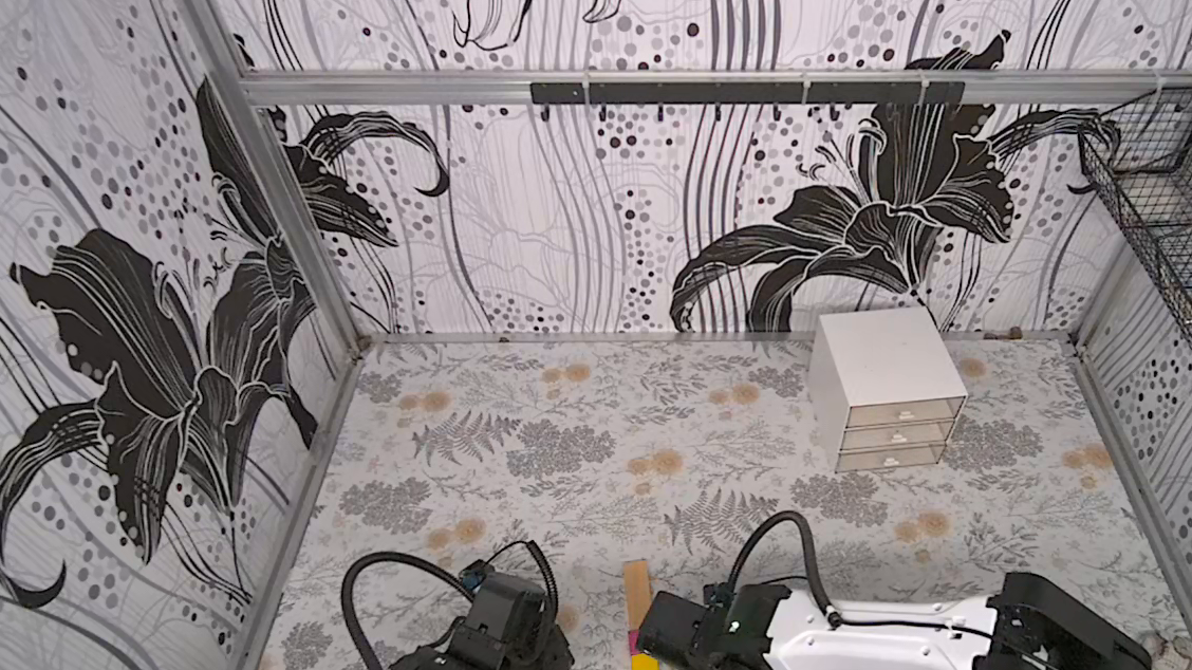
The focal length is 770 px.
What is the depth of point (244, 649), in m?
0.969
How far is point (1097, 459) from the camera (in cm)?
108.9
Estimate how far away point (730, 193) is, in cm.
108.4
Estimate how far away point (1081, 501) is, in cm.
104.5
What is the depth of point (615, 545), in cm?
100.1
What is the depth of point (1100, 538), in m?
1.004
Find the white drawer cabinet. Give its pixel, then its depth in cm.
(888, 388), 98.1 cm
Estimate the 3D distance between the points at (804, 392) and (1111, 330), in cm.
50.6
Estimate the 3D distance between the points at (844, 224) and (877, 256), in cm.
8.0
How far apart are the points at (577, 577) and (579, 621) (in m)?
0.058
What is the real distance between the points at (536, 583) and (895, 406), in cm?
53.5
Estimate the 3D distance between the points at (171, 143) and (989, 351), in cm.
112.8
